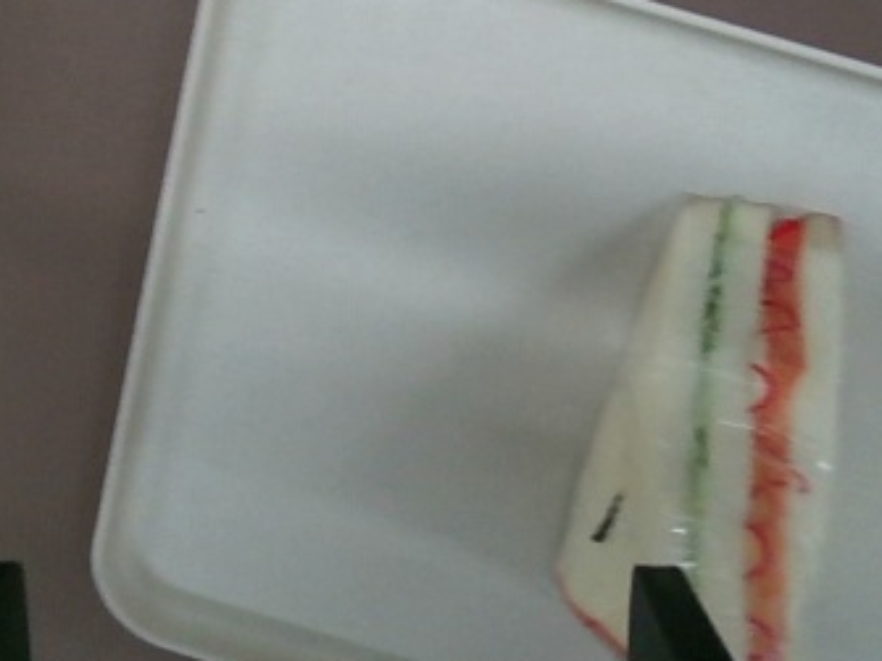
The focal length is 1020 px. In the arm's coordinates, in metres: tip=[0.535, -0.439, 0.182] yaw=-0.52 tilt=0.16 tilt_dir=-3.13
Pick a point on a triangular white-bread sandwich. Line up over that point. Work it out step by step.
Triangular white-bread sandwich: pixel (706, 467)
Where the gripper would land: (445, 282)
Gap right in the image ≈ 0.071 m
Gap up in the image ≈ -0.022 m
Image right, in the arm's axes = (cos(yaw), sin(yaw)) = (cos(-0.52), sin(-0.52)) = (0.868, -0.497)
Image up, in the arm's axes = (-sin(yaw), cos(yaw)) = (0.497, 0.868)
Move = gap right · image right + gap up · image up = 0.071 · (0.868, -0.497) + (-0.022) · (0.497, 0.868) = (0.051, -0.054) m
New position = tip + move = (0.535, -0.439) + (0.051, -0.054) = (0.586, -0.493) m
Length of the move = √(0.051² + (-0.054)²) = 0.074 m
Lined up before the move (within 0.02 m)? 0.074 ≥ 0.02, so no
